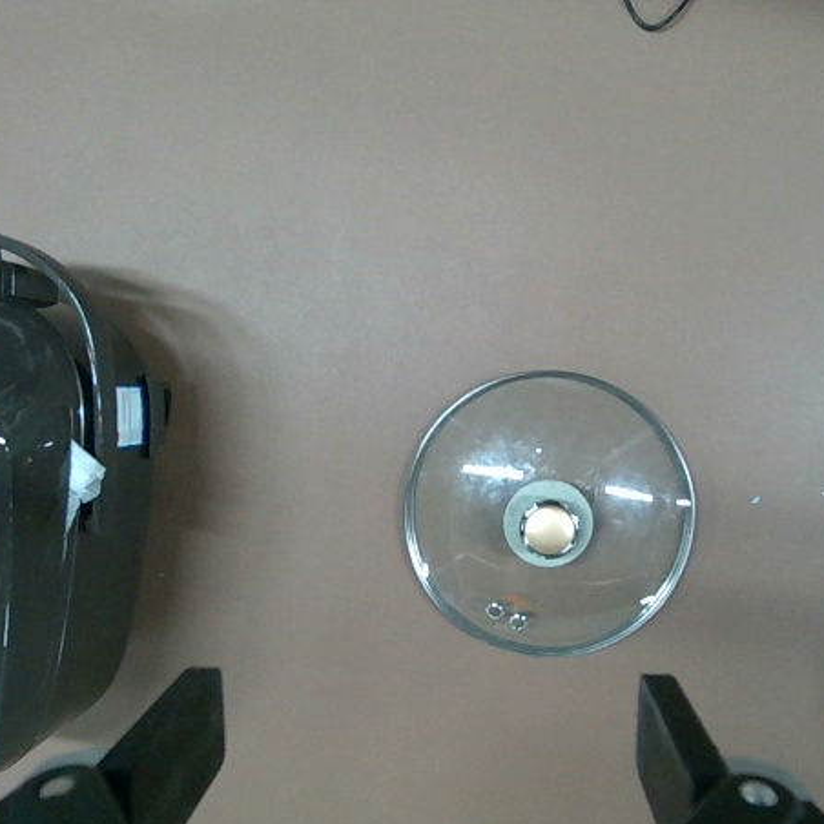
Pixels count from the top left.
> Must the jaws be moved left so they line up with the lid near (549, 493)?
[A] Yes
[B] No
[B]
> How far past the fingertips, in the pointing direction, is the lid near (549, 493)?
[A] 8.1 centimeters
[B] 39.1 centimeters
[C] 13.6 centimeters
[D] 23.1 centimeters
[B]
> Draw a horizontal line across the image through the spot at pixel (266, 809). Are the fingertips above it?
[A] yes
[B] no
[A]
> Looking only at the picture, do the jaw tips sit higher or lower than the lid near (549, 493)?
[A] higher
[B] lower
[B]
